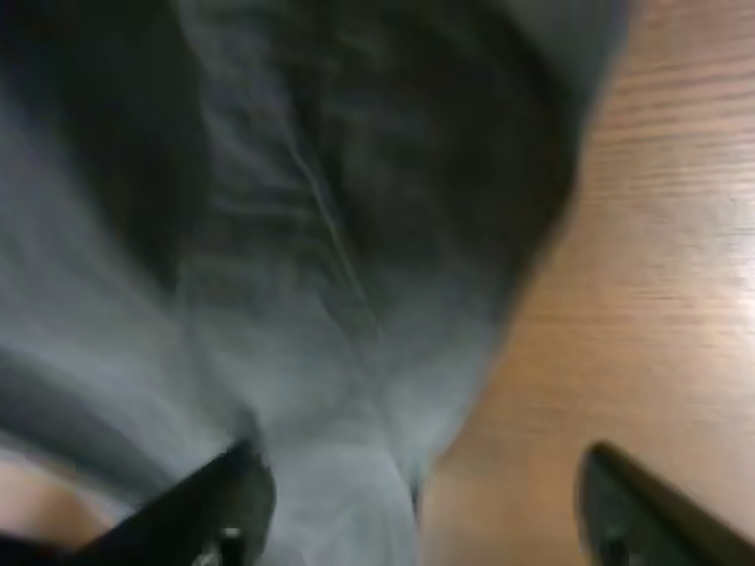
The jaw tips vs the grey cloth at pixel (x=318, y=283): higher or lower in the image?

lower

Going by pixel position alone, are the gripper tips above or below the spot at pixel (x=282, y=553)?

above

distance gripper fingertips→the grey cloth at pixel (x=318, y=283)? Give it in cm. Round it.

6 cm

